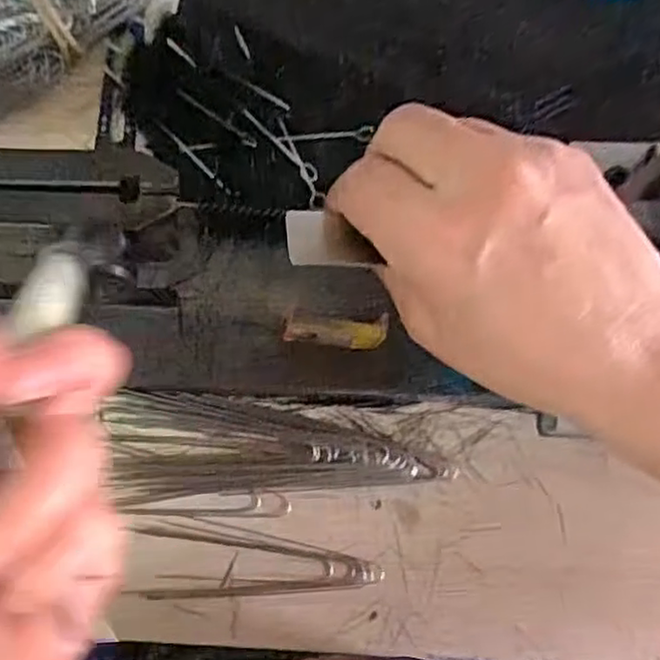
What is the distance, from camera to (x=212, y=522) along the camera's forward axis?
1.302 feet

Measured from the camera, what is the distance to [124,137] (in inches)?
17.57

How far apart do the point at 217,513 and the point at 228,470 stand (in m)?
0.028

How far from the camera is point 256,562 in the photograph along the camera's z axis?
0.398m

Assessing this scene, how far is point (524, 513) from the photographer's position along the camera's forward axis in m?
0.440

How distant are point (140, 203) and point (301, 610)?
10.44 inches

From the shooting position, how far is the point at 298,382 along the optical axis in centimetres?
42.7

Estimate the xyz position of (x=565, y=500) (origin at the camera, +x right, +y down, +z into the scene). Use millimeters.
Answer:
(143, 112, 445)

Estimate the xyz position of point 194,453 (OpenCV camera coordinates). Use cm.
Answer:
(-8.5, 7.7, 40.3)

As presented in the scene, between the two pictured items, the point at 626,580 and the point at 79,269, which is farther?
the point at 626,580

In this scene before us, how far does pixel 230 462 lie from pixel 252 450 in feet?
0.054

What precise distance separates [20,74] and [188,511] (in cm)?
29.1

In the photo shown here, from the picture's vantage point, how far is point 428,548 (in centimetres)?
42.3

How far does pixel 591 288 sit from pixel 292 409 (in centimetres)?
22.6

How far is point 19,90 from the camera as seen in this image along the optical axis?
1.410 ft

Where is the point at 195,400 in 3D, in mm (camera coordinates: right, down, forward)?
(-85, 45, 408)

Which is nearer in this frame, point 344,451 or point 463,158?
point 463,158

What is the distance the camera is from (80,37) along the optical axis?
0.444 meters

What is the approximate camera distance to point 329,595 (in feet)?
1.317

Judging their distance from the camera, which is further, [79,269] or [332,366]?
[332,366]

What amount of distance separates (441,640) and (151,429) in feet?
0.740
